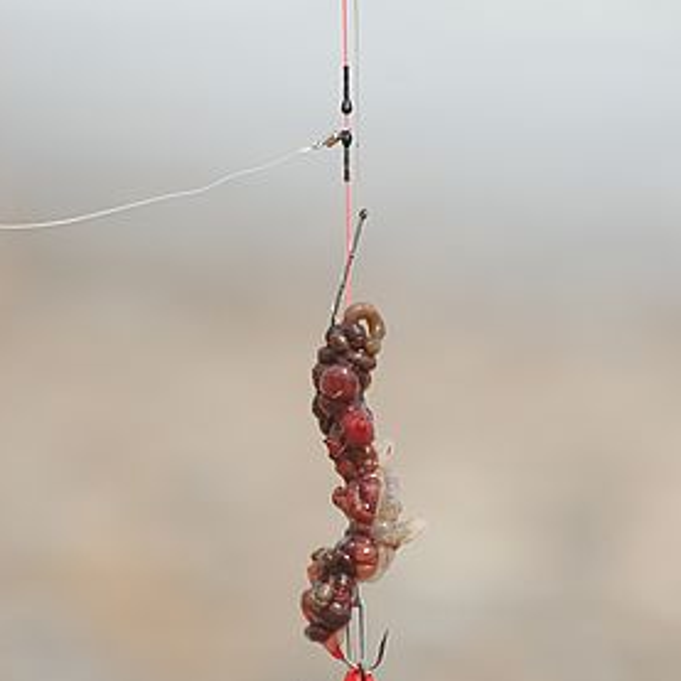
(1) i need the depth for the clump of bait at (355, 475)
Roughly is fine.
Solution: 88 cm
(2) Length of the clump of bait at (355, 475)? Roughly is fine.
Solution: 8 cm
